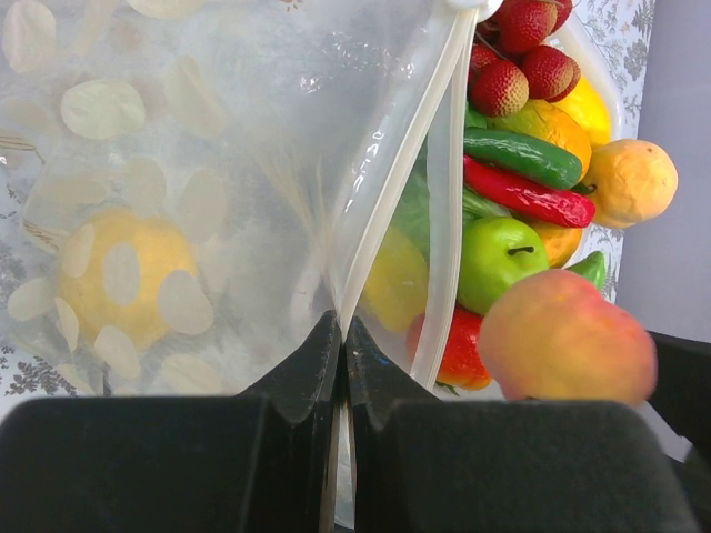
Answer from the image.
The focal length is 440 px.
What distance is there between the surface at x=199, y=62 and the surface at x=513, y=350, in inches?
11.0 inches
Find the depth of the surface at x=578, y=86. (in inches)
14.7 inches
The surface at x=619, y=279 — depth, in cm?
71.1 centimetres
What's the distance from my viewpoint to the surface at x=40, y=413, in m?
0.032 metres
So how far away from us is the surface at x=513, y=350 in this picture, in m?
0.209 metres
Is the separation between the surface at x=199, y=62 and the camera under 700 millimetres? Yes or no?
yes
